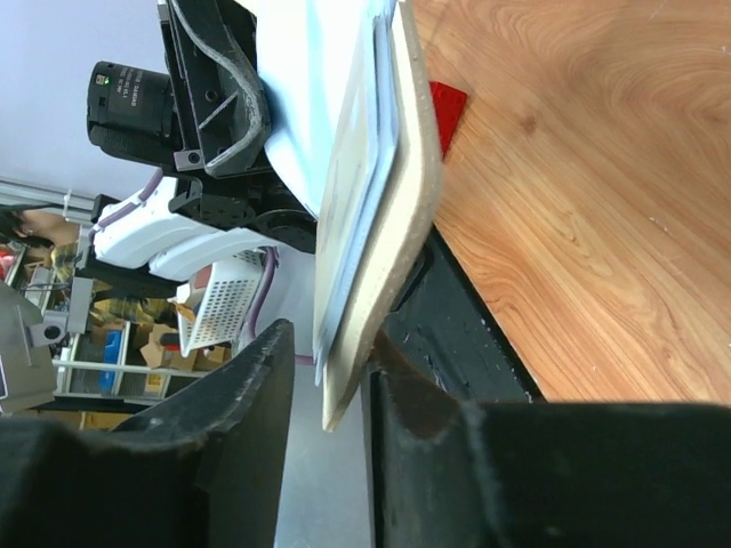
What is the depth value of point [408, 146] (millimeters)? around 86 mm
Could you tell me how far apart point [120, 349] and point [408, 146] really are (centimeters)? around 426.7 cm
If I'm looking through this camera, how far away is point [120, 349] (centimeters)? around 382.1 cm
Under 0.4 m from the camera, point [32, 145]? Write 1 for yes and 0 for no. 0
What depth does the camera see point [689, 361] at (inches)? around 9.3 in
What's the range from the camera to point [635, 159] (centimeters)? around 27.9 cm
